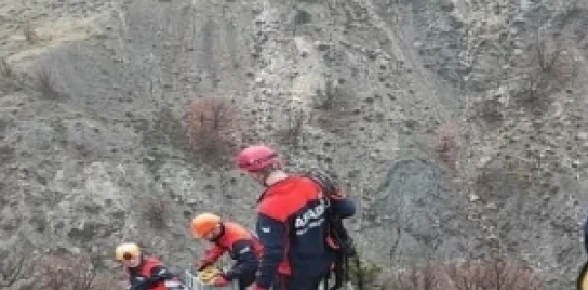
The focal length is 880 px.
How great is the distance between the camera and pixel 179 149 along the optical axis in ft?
115

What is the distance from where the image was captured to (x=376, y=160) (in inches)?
1472

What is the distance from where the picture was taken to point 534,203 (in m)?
36.2

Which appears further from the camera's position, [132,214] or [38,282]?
[132,214]

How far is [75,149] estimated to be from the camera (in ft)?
108

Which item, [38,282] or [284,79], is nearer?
[38,282]

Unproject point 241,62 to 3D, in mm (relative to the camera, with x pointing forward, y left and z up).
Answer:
(41124, 2472, 3857)

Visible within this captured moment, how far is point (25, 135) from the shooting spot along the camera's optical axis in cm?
3294

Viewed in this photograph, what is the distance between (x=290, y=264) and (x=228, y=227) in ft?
12.8

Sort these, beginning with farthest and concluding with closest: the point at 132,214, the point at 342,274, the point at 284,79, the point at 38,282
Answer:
the point at 284,79 → the point at 132,214 → the point at 38,282 → the point at 342,274

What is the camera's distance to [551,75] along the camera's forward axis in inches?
1647

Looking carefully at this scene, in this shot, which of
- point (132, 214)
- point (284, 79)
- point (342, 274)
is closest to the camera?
point (342, 274)

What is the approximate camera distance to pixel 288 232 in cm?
770

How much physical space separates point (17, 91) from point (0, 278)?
424 inches

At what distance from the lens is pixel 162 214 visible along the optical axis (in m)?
31.4

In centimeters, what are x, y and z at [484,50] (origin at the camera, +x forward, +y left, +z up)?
(4406, -943, 467)

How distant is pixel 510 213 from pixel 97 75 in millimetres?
18509

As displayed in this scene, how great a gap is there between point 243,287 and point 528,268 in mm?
23712

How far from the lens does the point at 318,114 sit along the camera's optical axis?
128 ft

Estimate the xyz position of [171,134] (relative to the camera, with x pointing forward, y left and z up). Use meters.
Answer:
(36.10, 5.07, 0.42)

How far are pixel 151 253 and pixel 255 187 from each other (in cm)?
658

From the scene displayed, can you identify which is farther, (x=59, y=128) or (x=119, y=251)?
(x=59, y=128)

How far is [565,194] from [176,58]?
1827 centimetres
